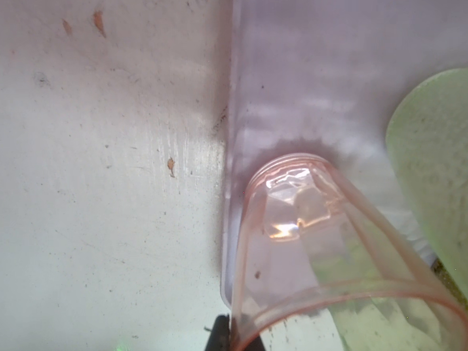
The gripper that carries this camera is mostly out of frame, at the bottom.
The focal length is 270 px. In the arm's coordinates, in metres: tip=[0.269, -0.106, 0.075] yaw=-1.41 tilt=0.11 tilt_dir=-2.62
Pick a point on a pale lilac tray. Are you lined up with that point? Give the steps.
Pale lilac tray: pixel (351, 21)
Spot straight below the gripper: (225, 214)
Error right in the image ~ 0.048 m
Error up in the image ~ 0.086 m
Image right, in the arm's axes = (cos(yaw), sin(yaw)) = (cos(-1.41), sin(-1.41)) = (0.160, -0.987)
Image up, in the arm's axes = (-sin(yaw), cos(yaw)) = (0.987, 0.160)
Move = error right * image right + error up * image up = 0.048 * (0.160, -0.987) + 0.086 * (0.987, 0.160) = (0.093, -0.034) m
New position = tip + move = (0.269, -0.106) + (0.093, -0.034) = (0.362, -0.140) m
Length of the move = sqrt(0.093**2 + (-0.034)**2) = 0.099 m
Lined up (within 0.02 m)? 0.099 >= 0.02, so no
